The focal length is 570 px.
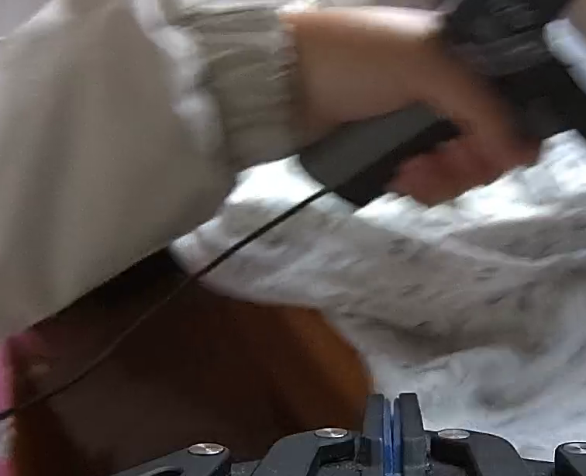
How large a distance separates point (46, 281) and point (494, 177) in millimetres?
204

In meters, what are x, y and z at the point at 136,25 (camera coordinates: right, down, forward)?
(-0.066, -0.086, 0.225)

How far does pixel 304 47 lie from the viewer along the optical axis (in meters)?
0.235

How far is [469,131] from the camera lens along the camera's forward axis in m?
0.219

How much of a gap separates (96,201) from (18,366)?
1301 mm

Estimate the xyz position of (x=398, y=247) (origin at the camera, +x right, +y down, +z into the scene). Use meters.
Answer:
(0.052, 0.005, 0.286)

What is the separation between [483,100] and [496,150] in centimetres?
2.3

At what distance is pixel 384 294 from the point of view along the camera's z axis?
0.263 metres

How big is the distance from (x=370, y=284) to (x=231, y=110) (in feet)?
0.336

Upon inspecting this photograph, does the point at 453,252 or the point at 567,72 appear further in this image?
the point at 453,252

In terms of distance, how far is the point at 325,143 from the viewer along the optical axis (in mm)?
257

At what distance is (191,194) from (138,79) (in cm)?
5.5

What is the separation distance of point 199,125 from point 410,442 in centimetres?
17.2

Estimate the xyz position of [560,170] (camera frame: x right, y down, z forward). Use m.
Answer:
(0.156, -0.042, 0.319)

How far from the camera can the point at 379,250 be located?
0.956ft

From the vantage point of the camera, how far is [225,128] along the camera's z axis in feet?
0.814

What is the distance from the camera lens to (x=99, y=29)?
22.7 centimetres

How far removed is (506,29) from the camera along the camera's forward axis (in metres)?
0.180

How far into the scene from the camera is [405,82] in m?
0.221
